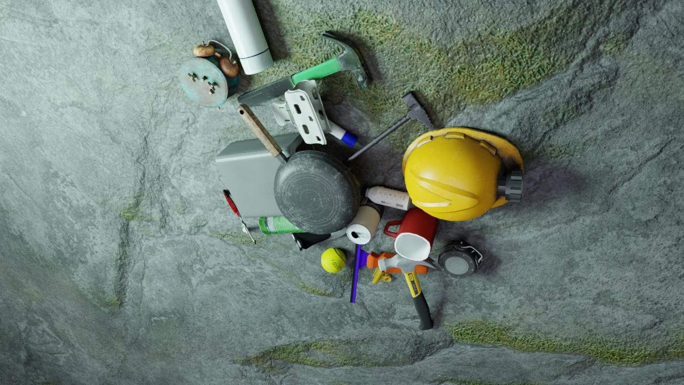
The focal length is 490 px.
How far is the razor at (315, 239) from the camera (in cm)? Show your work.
Opposite edges: (292, 237), (346, 231)
Real size across the view ≈ 14.2 cm
Size in the image = √((346 − 292)² + (237 − 231)²) = 54 px
Distance from the camera = focal length × real size ÷ size in the image = 490 × 14.2 ÷ 54 = 128.9 cm
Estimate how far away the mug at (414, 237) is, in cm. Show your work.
Opposite edges: (383, 230), (436, 230)
Real size across the view ≈ 12.3 cm
Size in the image = 436 − 383 = 53 px
Distance from the camera = focal length × real size ÷ size in the image = 490 × 12.3 ÷ 53 = 113.7 cm
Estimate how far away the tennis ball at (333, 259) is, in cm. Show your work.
Opposite edges: (333, 248), (333, 273)
Real size across the view ≈ 6.7 cm
Size in the image = 273 − 248 = 25 px
Distance from the camera = focal length × real size ÷ size in the image = 490 × 6.7 ÷ 25 = 131.3 cm
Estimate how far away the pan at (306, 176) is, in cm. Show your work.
Opposite edges: (239, 114), (358, 184)
Real size across the view ≈ 29.9 cm
Size in the image = √((358 − 239)² + (184 − 114)²) = 138 px
Distance from the camera = focal length × real size ÷ size in the image = 490 × 29.9 ÷ 138 = 106.2 cm
